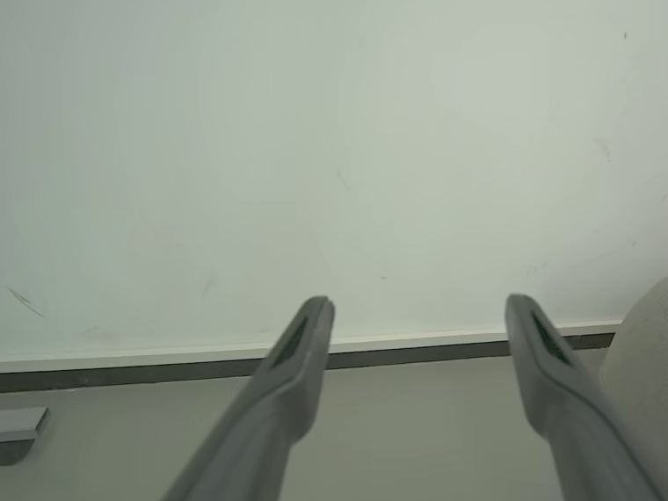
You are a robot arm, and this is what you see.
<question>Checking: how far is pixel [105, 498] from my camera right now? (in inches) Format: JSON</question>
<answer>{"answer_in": 24.1}</answer>
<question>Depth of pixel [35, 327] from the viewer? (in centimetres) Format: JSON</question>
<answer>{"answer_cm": 74.3}</answer>
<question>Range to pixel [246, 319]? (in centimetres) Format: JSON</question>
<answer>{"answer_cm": 76.3}</answer>
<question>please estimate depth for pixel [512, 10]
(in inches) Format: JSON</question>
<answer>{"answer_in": 22.1}</answer>
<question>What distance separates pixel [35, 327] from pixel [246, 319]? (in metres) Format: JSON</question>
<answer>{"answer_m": 0.321}</answer>
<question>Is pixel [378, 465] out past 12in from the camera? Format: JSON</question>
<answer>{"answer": true}</answer>
